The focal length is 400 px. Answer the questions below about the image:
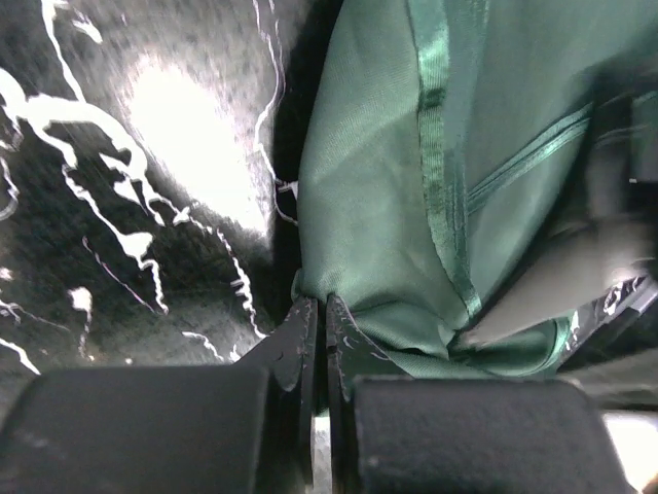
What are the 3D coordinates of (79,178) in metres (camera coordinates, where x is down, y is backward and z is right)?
(-0.018, -0.100, -0.063)

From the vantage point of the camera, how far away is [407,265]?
17.7cm

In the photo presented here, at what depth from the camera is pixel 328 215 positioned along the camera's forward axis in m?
0.14

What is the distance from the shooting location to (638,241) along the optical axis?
0.474 ft

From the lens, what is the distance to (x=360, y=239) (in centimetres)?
15.2

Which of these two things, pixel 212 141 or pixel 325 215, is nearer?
pixel 212 141

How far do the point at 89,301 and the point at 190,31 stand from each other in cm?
7.8

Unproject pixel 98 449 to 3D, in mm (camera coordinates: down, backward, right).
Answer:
(15, -30, -17)

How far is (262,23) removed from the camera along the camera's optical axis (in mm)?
110

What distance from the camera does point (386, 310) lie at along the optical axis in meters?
0.17

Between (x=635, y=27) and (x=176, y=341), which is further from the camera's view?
(x=635, y=27)

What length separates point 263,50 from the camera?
0.11m

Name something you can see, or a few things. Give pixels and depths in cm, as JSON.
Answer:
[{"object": "marbled table", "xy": [154, 205], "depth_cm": 11.2}, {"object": "green napkin", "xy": [380, 205], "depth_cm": 15.4}]

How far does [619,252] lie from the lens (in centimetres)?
14.8

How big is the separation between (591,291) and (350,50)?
134 millimetres

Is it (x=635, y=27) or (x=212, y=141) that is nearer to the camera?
(x=212, y=141)

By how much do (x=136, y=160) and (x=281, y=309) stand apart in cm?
7.2

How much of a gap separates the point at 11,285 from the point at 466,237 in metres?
0.17
